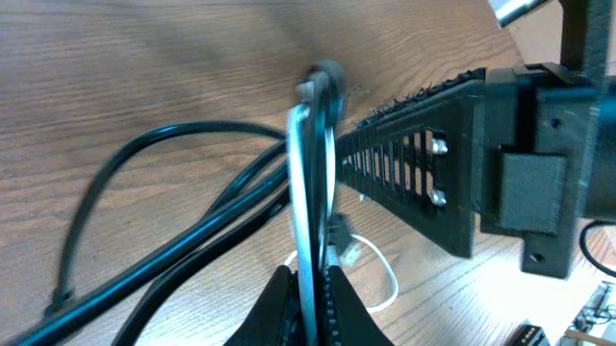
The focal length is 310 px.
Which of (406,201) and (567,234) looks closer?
(567,234)

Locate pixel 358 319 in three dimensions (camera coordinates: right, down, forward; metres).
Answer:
(0.010, 0.030, 0.063)

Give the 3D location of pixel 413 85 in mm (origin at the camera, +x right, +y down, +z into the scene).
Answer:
(165, -141, 499)

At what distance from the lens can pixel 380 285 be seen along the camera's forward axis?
388 millimetres

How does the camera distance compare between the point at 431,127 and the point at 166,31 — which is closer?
the point at 431,127

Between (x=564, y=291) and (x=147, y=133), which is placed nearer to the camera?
(x=147, y=133)

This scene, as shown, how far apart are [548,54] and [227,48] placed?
2.178 ft

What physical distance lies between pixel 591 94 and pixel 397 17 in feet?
1.659

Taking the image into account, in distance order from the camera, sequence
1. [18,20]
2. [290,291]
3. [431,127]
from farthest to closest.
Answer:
[18,20] → [431,127] → [290,291]

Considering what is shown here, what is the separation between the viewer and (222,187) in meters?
0.330

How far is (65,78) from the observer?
28.9 cm

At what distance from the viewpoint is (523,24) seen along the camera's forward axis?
2.158 ft

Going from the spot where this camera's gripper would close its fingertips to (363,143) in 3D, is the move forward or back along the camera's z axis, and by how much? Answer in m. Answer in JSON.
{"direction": "forward", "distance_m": 0.039}

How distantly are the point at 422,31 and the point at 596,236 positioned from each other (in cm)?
56.2

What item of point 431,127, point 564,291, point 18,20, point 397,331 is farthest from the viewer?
point 564,291

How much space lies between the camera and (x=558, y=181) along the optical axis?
0.089 meters

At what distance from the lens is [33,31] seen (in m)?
0.286

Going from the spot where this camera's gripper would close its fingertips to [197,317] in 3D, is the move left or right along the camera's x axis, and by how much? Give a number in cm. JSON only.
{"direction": "left", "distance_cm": 10.5}

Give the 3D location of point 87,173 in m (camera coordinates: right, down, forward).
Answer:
(-0.201, 0.000, 0.279)

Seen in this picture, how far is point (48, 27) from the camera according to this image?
0.292m

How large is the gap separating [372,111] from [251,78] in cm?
17.1

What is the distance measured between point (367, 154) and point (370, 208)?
28.2 cm

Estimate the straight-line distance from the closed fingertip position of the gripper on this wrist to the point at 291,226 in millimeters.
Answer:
261

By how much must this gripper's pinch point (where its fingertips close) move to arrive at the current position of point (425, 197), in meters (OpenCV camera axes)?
(0.047, -0.024, 0.028)

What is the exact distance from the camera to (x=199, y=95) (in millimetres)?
341

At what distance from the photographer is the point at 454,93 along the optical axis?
0.333 feet

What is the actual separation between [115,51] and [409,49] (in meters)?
0.422
